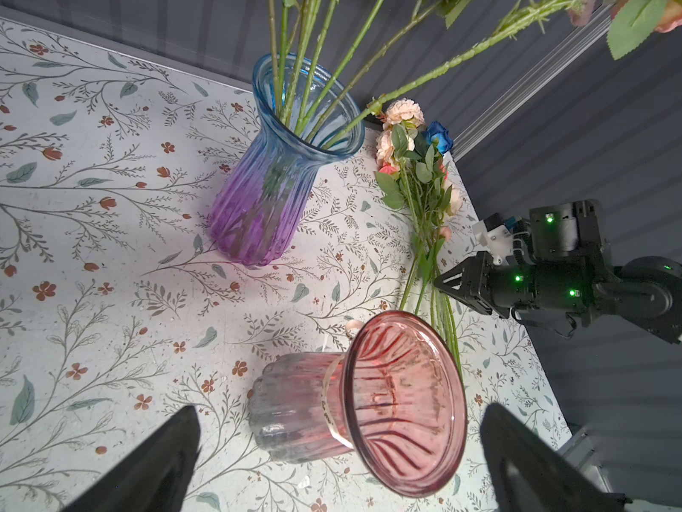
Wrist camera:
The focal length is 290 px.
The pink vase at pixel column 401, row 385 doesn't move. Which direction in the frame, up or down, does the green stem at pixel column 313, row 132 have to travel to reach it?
down
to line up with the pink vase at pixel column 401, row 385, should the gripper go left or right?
right
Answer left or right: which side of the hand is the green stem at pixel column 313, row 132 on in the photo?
left
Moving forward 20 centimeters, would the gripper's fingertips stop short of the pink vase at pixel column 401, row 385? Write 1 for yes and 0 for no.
0
